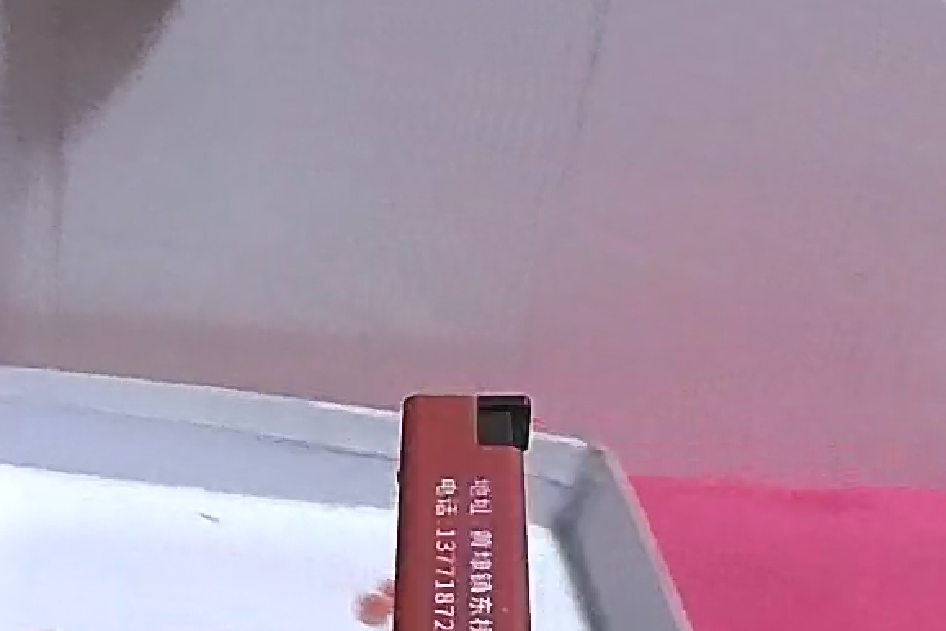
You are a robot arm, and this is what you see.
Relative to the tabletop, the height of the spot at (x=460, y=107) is 153 mm.
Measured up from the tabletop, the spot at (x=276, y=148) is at 128 mm.
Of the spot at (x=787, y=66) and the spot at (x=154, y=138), the spot at (x=787, y=66) is higher.
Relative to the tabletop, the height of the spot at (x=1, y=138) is 125 mm.
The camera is 234 mm above the tabletop.
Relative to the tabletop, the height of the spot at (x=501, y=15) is 190 mm.
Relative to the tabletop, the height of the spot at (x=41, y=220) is 94 mm.
